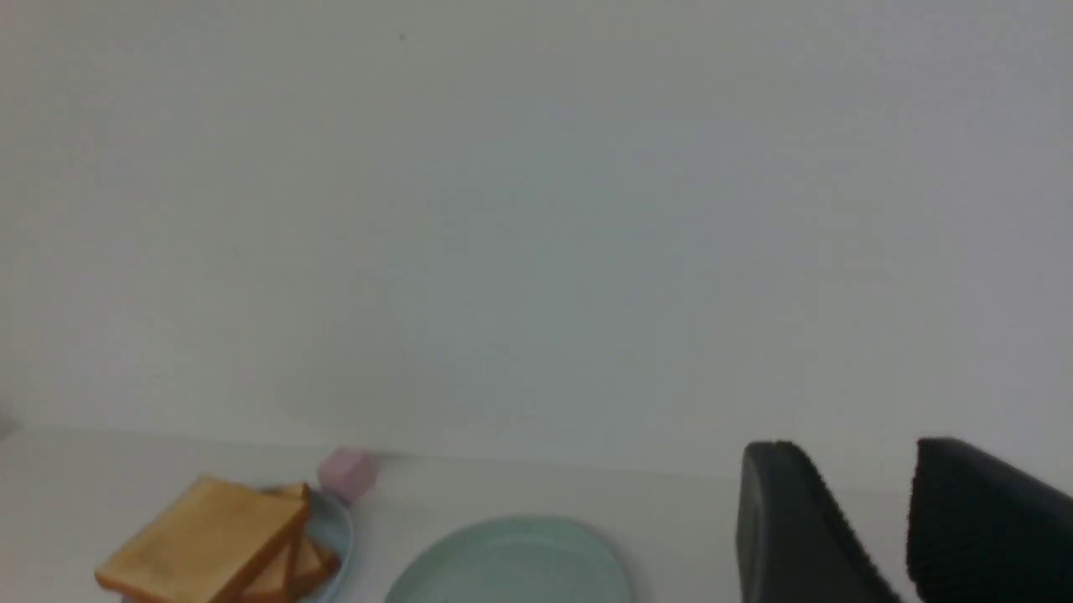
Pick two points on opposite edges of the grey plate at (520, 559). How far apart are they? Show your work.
True size: about 16.5 cm
Opposite edges: (416, 560), (616, 560)
Size in pixels = 616 - 416 = 200 px
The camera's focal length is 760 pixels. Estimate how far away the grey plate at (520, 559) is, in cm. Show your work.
Distance from the camera = focal length * true size / size in pixels = 760 * 16.5 / 200 = 62.7 cm
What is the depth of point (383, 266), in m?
0.652
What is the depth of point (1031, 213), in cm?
49.5
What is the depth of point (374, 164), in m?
0.602
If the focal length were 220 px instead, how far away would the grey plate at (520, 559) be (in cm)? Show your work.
Distance from the camera = focal length * true size / size in pixels = 220 * 16.5 / 200 = 18.1 cm
